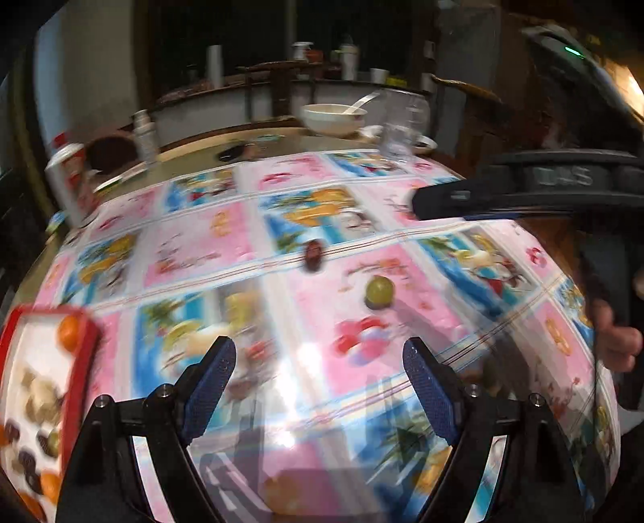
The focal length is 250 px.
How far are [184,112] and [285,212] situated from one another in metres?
1.352

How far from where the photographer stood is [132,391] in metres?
0.135

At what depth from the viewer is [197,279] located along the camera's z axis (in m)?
0.218

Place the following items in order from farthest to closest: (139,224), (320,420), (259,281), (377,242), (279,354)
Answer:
(139,224) → (377,242) → (259,281) → (279,354) → (320,420)

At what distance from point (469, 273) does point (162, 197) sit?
452 millimetres

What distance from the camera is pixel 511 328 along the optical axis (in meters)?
0.183

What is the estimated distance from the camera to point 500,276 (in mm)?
231

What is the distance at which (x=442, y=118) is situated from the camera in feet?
3.025

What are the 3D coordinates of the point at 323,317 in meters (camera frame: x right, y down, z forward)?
(0.003, 0.036, 0.195)

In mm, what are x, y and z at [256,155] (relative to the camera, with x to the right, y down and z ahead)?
(-121, -223, 427)

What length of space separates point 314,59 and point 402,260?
145.5 cm

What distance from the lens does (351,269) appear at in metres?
0.233

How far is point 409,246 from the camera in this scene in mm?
259

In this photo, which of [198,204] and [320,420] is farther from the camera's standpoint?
[198,204]

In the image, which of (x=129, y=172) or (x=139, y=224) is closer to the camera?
(x=139, y=224)

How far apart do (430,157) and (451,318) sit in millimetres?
524

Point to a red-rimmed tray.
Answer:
(83, 364)

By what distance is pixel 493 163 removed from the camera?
6.7cm
